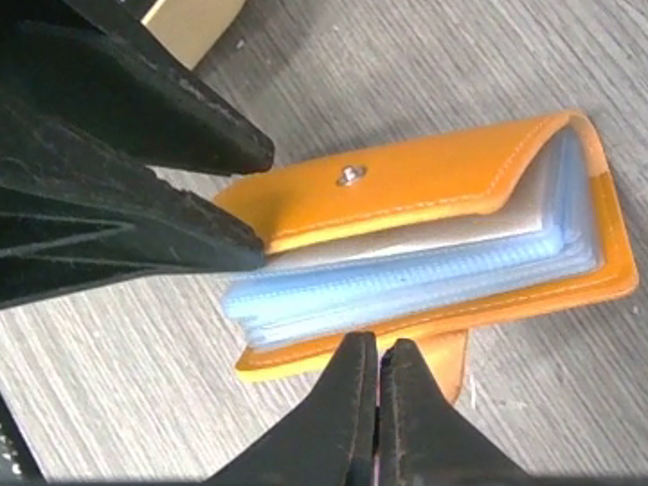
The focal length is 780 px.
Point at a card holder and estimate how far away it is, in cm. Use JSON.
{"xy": [436, 236], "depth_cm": 17.9}
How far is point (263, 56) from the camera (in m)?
0.27
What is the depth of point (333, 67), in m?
0.26
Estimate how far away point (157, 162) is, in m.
0.21
